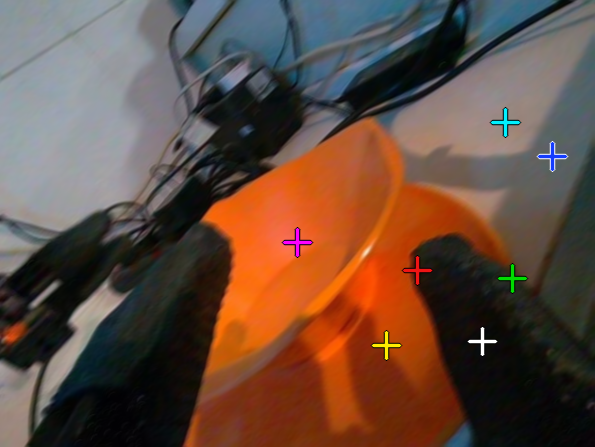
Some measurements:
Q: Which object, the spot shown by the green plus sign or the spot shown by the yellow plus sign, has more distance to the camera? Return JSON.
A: {"result": "spot shown by the yellow plus sign"}
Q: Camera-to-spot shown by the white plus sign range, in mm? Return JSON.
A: {"result_mm": 71}
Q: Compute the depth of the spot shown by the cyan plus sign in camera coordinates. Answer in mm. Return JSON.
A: {"result_mm": 260}
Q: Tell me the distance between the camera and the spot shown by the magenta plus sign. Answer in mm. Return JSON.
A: {"result_mm": 280}
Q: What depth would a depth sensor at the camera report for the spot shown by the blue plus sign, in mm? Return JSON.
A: {"result_mm": 209}
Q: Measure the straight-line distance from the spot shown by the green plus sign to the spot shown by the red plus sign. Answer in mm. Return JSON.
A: {"result_mm": 31}
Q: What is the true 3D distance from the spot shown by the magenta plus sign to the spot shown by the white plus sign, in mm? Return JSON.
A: {"result_mm": 212}
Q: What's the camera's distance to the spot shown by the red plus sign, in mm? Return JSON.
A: {"result_mm": 101}
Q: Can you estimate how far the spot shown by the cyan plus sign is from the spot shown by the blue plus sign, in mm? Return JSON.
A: {"result_mm": 60}
